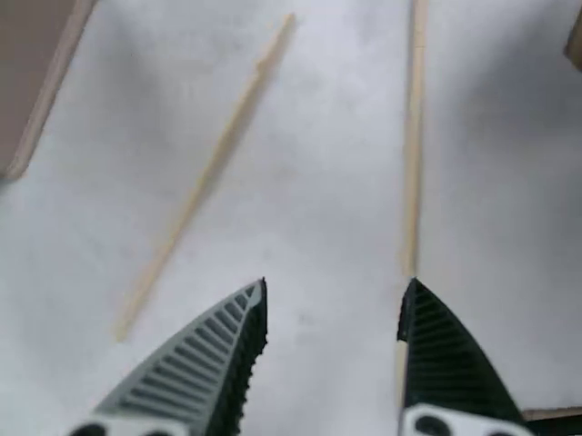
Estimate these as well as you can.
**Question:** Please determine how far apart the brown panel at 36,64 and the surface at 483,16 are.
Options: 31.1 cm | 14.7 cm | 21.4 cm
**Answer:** 21.4 cm

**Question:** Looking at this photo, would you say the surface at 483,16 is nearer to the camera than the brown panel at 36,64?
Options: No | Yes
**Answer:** Yes

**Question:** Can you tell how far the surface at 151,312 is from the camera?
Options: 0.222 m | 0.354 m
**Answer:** 0.222 m

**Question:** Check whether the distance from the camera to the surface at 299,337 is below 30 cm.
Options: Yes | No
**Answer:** Yes

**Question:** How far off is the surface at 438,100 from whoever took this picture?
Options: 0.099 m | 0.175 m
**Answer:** 0.175 m

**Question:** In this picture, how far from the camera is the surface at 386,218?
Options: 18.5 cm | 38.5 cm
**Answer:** 18.5 cm

